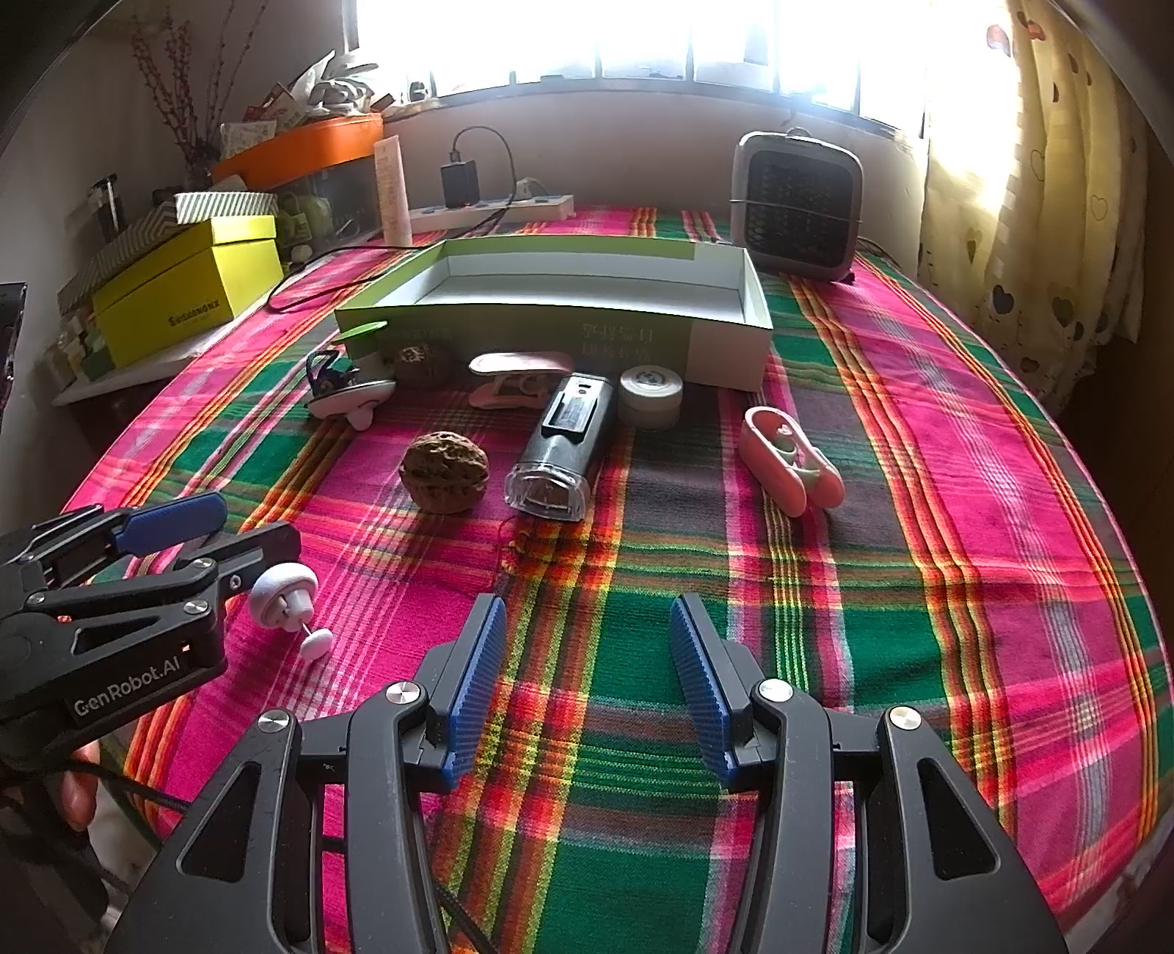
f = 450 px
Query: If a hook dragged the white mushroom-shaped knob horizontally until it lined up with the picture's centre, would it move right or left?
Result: right
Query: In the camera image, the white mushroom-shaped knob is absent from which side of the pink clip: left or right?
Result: right
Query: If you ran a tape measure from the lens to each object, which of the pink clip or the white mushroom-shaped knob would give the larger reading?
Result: the pink clip
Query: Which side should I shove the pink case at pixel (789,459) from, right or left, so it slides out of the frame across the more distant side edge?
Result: right
